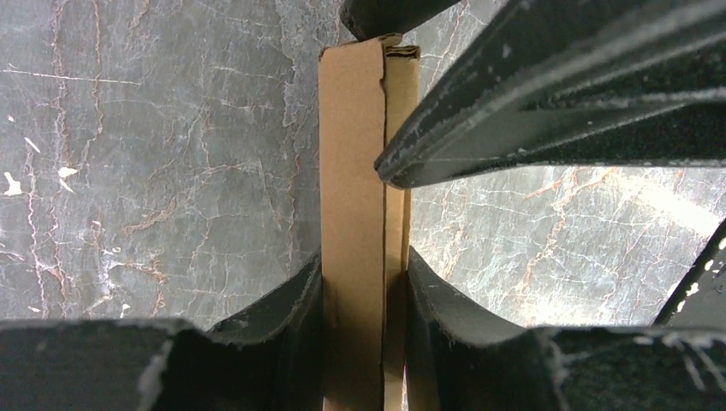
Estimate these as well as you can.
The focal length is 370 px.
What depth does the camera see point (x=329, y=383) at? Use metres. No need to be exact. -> 0.11 metres
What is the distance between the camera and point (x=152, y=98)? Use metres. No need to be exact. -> 0.17 metres
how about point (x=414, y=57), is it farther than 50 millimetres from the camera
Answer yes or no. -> yes
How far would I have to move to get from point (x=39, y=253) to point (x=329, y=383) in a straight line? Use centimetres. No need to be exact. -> 17 centimetres
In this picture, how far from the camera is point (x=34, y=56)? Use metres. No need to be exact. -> 0.16 metres
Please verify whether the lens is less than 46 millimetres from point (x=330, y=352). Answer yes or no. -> no
